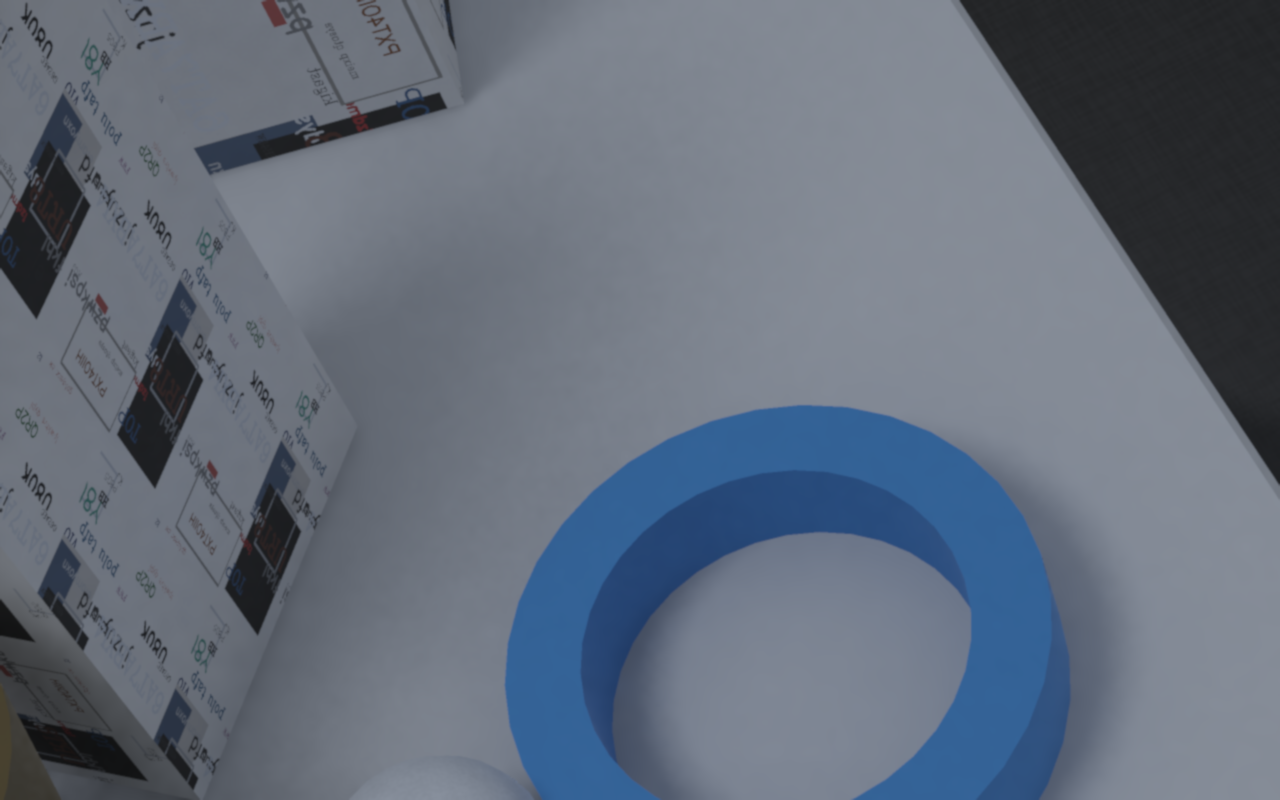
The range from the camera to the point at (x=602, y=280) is 740 mm.
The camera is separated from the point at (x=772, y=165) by 745 mm.
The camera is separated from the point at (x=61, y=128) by 610 mm.
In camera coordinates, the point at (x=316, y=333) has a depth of 752 mm.
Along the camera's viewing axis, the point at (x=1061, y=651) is 650 mm out.
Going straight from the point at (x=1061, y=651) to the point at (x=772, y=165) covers 146 mm.
